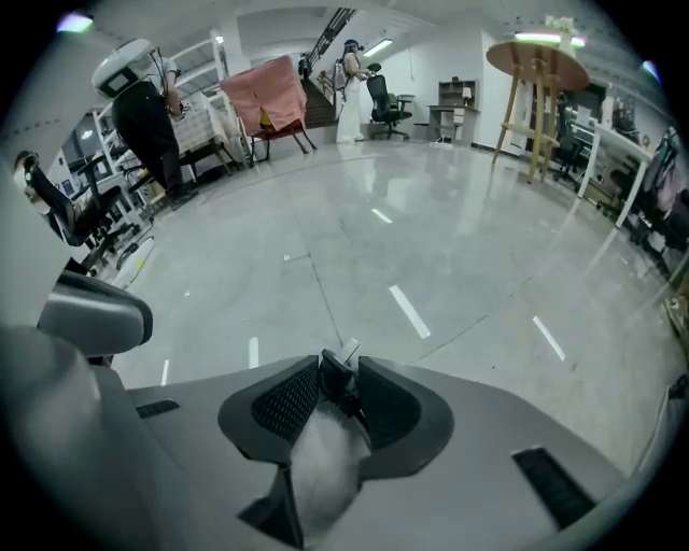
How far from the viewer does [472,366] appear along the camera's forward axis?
8.9 centimetres

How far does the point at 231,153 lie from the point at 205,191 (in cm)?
87.8

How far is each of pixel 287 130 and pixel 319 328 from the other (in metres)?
1.902

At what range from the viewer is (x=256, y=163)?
166.3 centimetres

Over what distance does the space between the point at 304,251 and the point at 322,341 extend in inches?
4.75

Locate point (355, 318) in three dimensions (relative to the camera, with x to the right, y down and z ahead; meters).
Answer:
(0.013, 0.035, 0.131)

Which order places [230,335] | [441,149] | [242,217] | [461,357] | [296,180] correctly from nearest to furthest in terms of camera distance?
1. [461,357]
2. [230,335]
3. [242,217]
4. [296,180]
5. [441,149]

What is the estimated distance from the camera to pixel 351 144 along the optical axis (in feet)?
5.087

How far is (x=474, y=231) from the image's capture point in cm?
19.6

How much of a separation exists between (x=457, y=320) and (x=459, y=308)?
1.3 cm

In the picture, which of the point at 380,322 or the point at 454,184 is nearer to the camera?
the point at 380,322

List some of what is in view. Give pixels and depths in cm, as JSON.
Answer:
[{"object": "black plug", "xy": [334, 379], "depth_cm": 9.4}]

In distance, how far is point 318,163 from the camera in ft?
2.364

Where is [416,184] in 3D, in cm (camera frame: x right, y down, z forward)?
(18.5, -22.3, 34.7)

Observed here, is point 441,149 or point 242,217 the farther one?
point 441,149

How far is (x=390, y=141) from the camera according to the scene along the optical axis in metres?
1.698

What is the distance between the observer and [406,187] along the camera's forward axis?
33.3cm

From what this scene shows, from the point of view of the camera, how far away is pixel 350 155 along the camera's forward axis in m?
0.823
